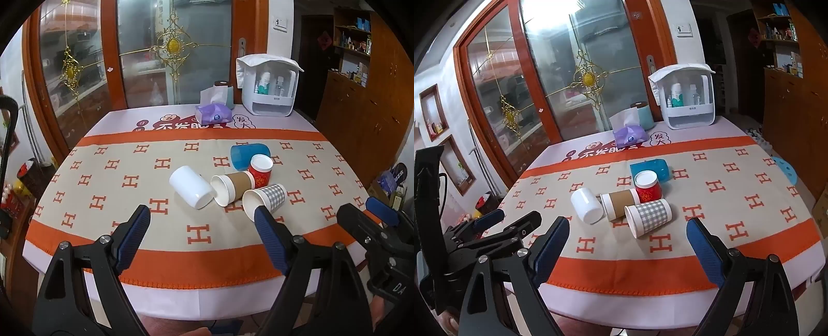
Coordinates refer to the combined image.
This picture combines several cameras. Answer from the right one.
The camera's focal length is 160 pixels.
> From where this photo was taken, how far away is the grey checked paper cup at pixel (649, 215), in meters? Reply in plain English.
The grey checked paper cup at pixel (649, 215) lies at roughly 0.306 meters from the camera.
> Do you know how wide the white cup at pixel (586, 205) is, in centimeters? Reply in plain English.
The white cup at pixel (586, 205) measures 6.4 centimeters across.
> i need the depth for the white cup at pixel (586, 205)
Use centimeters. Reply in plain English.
The white cup at pixel (586, 205) lies at roughly 37.6 centimeters from the camera.
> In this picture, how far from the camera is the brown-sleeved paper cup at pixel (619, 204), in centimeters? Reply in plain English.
The distance from the camera to the brown-sleeved paper cup at pixel (619, 204) is 35.5 centimeters.
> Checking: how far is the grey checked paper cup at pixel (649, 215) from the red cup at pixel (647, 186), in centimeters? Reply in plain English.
The red cup at pixel (647, 186) lies at a distance from the grey checked paper cup at pixel (649, 215) of about 7.2 centimeters.
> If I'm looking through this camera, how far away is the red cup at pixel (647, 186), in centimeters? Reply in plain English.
In camera coordinates, the red cup at pixel (647, 186) has a depth of 35.1 centimeters.
